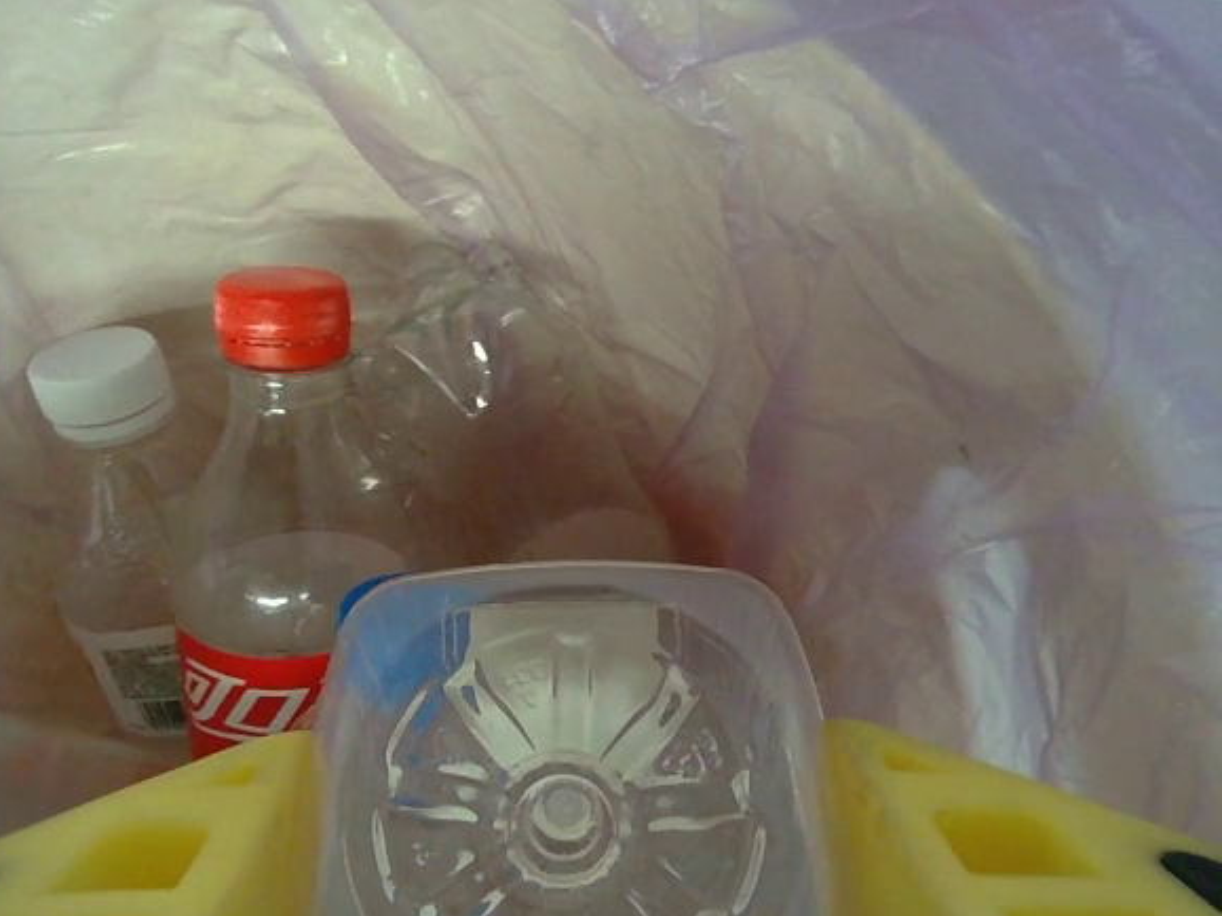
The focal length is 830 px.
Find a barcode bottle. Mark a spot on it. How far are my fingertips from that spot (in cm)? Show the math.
Where the fingertips would meet: pixel (567, 773), depth ≈ 9.3 cm
Barcode bottle: pixel (98, 385), depth ≈ 21.0 cm
Forward = object depth - fingertip depth = 21.0 - 9.3 = 11.7 cm
Right of the fingertips ≈ -11.9 cm
Down from the fingertips ≈ -5.3 cm
Total distance = sqrt(forward^2 + right^2 + down^2) = sqrt(11.7^2 + (-11.9)^2 + (-5.3)^2) = 17.5 cm
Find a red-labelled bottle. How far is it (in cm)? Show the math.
Position in the image: (296, 518)
Edge pixels: (186, 511), (402, 511)
Span in pixels = 402 - 186 = 216 px
Real span ≈ 5.2 cm
Distance from the camera = focal length * real span / span in pixels = 830 * 5.2 / 216 = 20.0 cm
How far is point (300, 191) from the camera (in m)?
0.202
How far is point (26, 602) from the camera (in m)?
0.243
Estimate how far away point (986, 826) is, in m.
0.070
